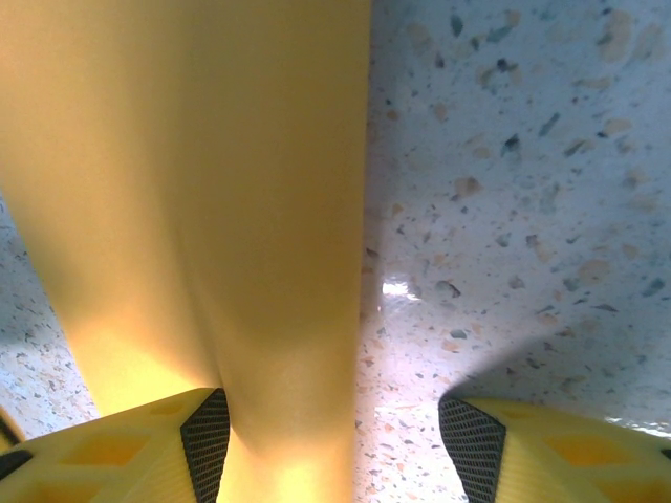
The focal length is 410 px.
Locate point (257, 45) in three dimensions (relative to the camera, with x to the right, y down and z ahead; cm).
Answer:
(-1.2, -3.2, 6.1)

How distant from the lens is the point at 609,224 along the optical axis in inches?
2.43

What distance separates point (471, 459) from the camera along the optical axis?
0.276 ft

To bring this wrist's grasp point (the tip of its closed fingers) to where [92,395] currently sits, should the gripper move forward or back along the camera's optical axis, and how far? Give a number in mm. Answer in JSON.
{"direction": "forward", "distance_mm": 39}

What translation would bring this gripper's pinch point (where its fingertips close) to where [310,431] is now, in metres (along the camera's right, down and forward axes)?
(-0.008, 0.008, 0.005)

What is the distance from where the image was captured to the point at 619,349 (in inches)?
2.79

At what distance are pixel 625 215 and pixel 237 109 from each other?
0.06 metres

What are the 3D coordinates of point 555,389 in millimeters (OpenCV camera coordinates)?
(42, 26, 79)

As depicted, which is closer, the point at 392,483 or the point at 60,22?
the point at 60,22

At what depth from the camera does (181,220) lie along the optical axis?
8.3cm

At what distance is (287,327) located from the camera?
8.5 cm

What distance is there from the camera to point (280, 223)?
0.246 ft

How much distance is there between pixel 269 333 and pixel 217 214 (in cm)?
2.7

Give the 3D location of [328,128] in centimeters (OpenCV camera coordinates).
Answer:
(-0.1, -2.0, 6.5)

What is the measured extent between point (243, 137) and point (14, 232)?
7.7cm

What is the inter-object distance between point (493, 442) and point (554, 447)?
0.01 m

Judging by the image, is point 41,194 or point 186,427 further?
point 41,194

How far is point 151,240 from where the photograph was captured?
89 millimetres

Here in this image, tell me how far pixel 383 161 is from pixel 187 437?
2.27 inches

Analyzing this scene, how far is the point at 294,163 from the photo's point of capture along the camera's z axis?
0.226 feet

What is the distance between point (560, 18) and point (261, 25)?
0.04 metres

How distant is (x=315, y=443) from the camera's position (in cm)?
10.1

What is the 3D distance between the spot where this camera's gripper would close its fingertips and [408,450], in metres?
0.02

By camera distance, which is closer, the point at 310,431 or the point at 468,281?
the point at 468,281

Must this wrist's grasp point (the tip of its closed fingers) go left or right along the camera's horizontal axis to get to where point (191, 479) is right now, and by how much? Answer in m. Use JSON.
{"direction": "left", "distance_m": 0.027}
